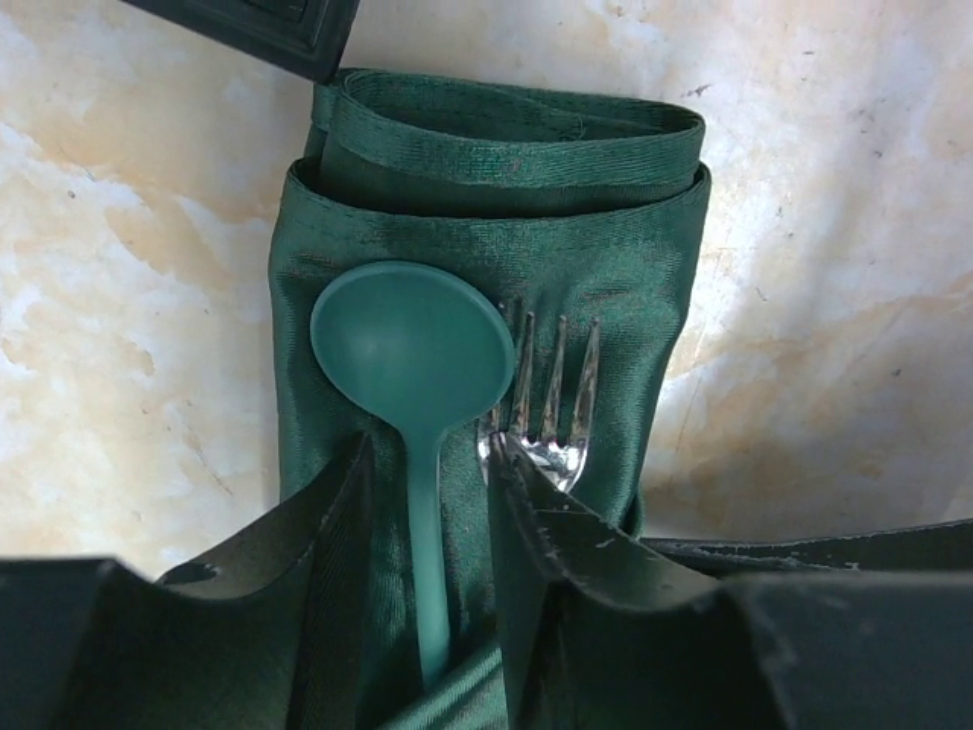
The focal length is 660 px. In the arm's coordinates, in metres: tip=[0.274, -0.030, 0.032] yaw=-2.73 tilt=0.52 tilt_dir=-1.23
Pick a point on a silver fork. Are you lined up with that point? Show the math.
Silver fork: at (557, 457)
Where the gripper would land: (431, 450)
Gap right in the picture: about 0.029 m
Gap up in the picture: about -0.002 m
Picture right, in the arm's axes = (cos(yaw), sin(yaw)) = (cos(-2.73), sin(-2.73)) = (-0.916, -0.400)
Picture up, in the arm's axes = (-sin(yaw), cos(yaw)) = (0.400, -0.916)
Move = gap right * picture right + gap up * picture up = 0.029 * (-0.916, -0.400) + (-0.002) * (0.400, -0.916) = (-0.027, -0.010) m
Target = tip + move = (0.274, -0.030) + (-0.027, -0.010) = (0.247, -0.040) m
Distance to move = sqrt((-0.027)^2 + (-0.010)^2) = 0.029 m
Lined up (within 0.02 m)? 0.029 >= 0.02, so no
